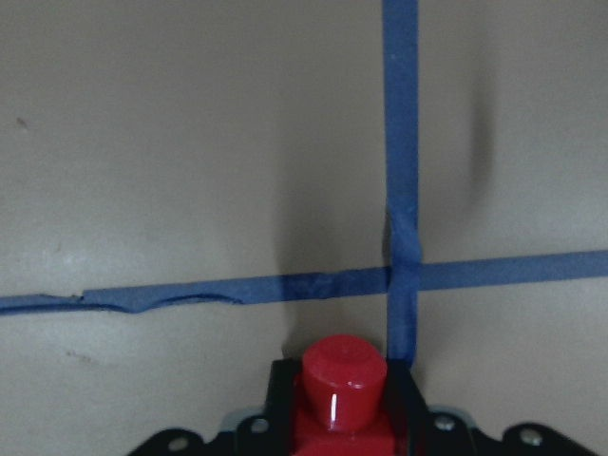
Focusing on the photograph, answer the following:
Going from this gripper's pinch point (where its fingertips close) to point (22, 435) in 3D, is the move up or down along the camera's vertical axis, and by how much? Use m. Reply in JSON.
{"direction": "down", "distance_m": 0.020}

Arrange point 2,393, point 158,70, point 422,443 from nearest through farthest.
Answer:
point 422,443 → point 158,70 → point 2,393

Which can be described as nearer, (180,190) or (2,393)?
(180,190)

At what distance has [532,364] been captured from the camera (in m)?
0.16

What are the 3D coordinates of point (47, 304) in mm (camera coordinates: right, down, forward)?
(-89, 27, 148)

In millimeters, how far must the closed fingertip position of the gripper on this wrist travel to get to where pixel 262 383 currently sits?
28

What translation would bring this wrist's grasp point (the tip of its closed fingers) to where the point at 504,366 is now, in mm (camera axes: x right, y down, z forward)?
(62, -7, 4)

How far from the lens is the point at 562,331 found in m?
0.16

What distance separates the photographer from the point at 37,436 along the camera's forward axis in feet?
0.54

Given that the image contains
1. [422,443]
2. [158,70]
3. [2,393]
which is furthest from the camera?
[2,393]

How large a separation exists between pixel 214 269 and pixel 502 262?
0.10m

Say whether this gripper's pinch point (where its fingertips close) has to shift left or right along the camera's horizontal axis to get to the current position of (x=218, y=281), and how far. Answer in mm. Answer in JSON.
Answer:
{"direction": "left", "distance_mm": 41}

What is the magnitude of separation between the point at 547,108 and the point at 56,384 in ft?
0.63

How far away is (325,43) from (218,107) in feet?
0.12

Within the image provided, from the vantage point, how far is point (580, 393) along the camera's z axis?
0.555ft

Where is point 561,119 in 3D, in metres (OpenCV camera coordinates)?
(0.079, -0.033, 0.137)

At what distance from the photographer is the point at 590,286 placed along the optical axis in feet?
0.51

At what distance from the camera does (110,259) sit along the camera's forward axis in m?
0.14

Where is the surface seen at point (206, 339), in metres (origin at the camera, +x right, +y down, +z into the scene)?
(-0.036, 0.041, 0.155)

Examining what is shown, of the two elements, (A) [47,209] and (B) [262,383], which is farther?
(B) [262,383]

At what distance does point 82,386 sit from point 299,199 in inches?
4.15

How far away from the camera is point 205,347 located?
15.6cm

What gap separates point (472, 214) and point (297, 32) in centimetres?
7.9

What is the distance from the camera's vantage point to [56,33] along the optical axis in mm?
124

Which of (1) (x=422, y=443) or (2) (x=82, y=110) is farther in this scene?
(2) (x=82, y=110)

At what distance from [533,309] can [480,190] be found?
5.0 centimetres

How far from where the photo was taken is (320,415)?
13.1cm
